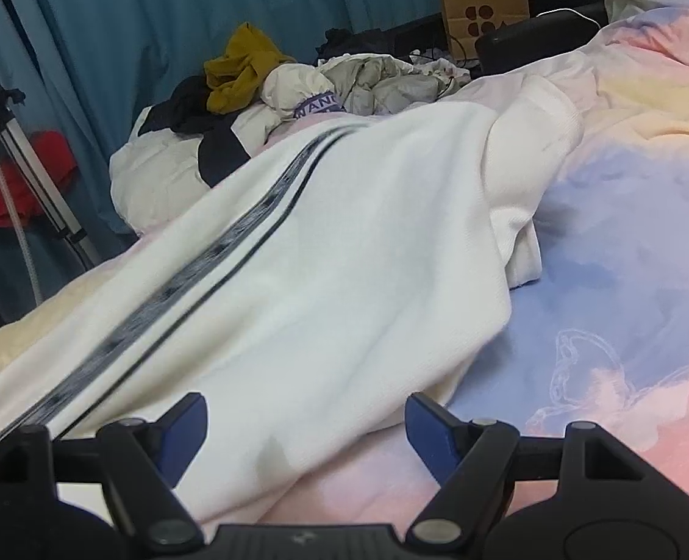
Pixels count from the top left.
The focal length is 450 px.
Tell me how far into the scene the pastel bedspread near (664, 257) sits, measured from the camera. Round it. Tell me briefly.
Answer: 27 cm from the camera.
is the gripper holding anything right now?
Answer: no, there's nothing between its open fingers.
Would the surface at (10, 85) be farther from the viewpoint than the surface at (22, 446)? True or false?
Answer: true
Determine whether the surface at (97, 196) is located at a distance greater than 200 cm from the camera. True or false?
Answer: false
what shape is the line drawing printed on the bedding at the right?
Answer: looks like a butterfly
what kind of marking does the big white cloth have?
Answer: it has a wide dark grey stripe with a thinner dark line running beside it.
